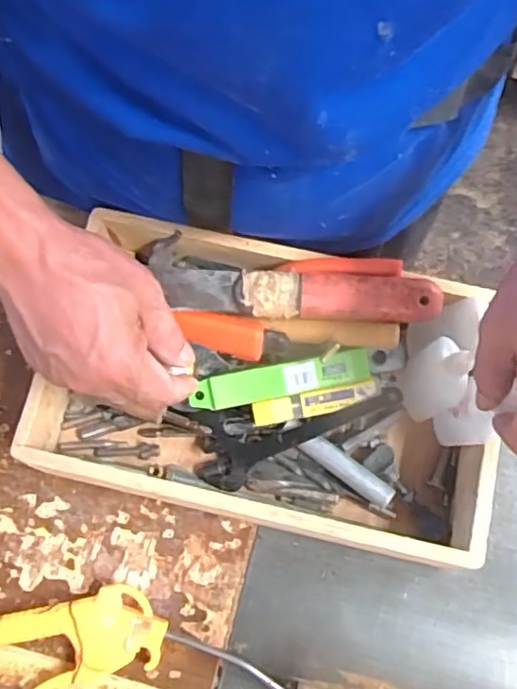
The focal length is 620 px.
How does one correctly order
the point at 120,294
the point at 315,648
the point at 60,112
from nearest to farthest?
1. the point at 120,294
2. the point at 60,112
3. the point at 315,648

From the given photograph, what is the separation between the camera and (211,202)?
1.265ft

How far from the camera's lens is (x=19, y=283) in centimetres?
33.6

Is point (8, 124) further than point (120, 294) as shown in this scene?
Yes

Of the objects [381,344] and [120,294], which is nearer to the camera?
[120,294]

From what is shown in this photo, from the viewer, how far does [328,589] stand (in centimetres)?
45.0

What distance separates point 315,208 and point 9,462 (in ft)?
0.995

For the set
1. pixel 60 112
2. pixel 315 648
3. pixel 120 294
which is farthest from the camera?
pixel 315 648

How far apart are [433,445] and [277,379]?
13.3 cm

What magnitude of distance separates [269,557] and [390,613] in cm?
9.7

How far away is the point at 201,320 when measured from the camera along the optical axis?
1.471 feet

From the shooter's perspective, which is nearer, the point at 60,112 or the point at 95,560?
the point at 60,112

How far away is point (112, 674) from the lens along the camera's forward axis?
426mm

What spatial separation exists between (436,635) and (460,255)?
3.909 ft

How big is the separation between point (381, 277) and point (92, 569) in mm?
301

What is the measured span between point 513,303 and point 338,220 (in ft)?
0.462

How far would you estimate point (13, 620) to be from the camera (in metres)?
0.421

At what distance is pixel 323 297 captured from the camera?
435 millimetres

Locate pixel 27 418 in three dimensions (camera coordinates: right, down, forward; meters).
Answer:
(-0.157, 0.051, 0.418)

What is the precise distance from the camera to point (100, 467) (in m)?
0.418

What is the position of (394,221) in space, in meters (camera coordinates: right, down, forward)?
(0.102, -0.092, 0.472)

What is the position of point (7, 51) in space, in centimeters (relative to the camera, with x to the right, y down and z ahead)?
(-13.9, -16.1, 35.0)

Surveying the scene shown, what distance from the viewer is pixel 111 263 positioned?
35.0cm
